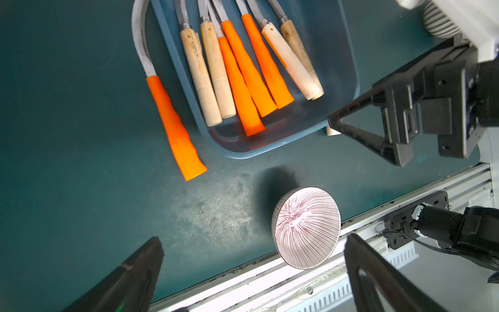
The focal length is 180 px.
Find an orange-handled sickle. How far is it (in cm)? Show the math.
Position in the image: (283, 98)
Endpoints: (242, 16), (286, 104)
Size in pixels = √((286 - 242)² + (104 - 16)²) = 98 px
Physical size ≈ 14.6 cm
Distance = focal length · physical size / size in pixels = 180 · 14.6 / 98 = 26.8 cm
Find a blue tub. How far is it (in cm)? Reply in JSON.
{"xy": [317, 17], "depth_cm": 26.8}
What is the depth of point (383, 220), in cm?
36.9
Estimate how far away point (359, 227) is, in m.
0.356
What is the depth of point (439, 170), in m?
0.418
